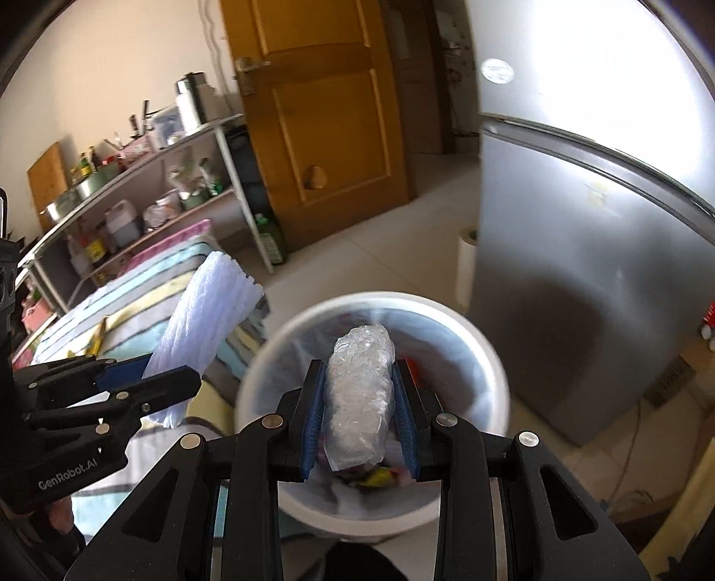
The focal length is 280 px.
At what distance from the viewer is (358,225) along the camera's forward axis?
143.1 centimetres

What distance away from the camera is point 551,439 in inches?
19.47

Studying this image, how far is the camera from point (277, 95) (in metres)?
0.875

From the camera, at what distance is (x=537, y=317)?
449 mm

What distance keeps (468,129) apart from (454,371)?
3.089m

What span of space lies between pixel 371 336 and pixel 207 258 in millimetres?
108

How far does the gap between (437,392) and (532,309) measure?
0.936 ft

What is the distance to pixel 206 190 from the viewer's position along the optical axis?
42.87 inches

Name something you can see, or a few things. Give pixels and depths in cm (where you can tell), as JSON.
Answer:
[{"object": "paper roll", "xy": [467, 264]}, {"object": "wooden door", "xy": [322, 111], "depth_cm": 101.2}, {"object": "bin", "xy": [444, 312], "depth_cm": 26.8}, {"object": "crumpled clear plastic bag", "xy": [359, 393]}]

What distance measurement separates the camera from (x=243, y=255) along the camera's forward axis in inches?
55.73

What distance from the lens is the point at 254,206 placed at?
117.9 cm

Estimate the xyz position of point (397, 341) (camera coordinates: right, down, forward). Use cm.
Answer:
(5.1, 4.9, 32.8)

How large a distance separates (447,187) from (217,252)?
6.121ft

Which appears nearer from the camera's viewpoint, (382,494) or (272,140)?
(382,494)

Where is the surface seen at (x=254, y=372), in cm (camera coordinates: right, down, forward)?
(-10.1, 7.2, 25.5)

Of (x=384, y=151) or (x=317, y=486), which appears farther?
(x=384, y=151)

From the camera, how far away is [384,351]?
0.113m

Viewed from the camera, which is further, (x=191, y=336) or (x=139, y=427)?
(x=191, y=336)
